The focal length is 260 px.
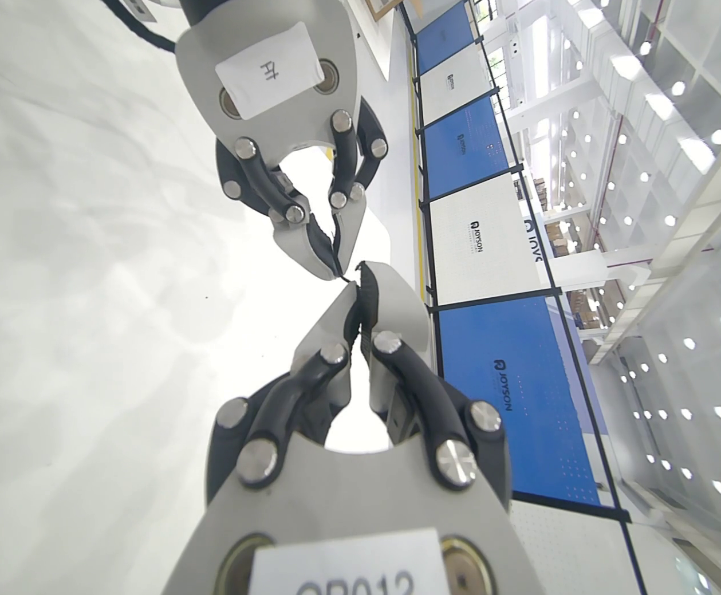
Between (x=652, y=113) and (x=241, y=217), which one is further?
(x=652, y=113)

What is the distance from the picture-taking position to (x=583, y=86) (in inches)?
126.31

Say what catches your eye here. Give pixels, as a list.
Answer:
- zip tie [344, 275]

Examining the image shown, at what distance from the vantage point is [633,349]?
4398mm

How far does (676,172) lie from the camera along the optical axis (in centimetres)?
230.9

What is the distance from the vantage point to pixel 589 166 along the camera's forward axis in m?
3.888

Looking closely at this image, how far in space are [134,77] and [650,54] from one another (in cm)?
515.6

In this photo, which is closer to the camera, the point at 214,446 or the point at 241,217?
the point at 214,446

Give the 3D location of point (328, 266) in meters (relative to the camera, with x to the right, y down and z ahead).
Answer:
(-0.018, -0.019, 0.153)

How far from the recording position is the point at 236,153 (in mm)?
113

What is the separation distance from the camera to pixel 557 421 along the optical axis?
54.13 inches

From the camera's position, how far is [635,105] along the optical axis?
2548 millimetres

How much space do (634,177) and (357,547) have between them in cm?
523.1

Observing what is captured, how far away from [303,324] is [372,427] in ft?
0.688

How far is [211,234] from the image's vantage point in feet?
0.890

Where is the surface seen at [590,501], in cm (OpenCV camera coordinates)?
(109.8, 96.3, 120.3)

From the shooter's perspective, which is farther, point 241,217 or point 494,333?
point 494,333
